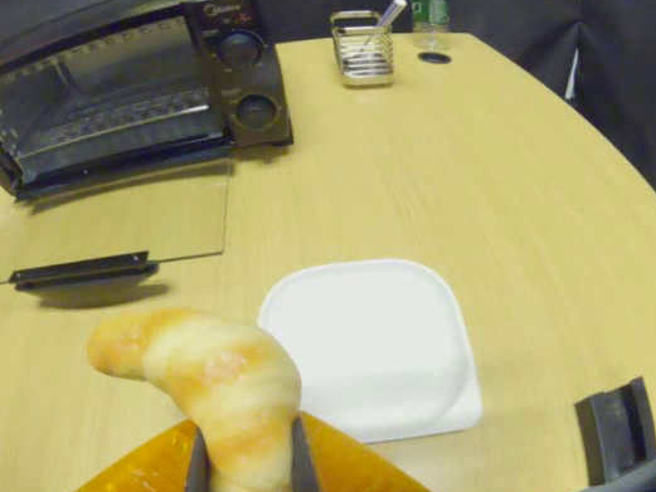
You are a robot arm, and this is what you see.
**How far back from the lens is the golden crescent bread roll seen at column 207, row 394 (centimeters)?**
11.8 cm

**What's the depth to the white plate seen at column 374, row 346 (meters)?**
0.273 m

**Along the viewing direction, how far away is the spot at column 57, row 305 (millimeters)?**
307 mm

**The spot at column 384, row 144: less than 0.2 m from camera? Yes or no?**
no

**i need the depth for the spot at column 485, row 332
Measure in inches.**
10.9 in

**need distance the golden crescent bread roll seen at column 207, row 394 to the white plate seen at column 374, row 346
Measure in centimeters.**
17.3 cm

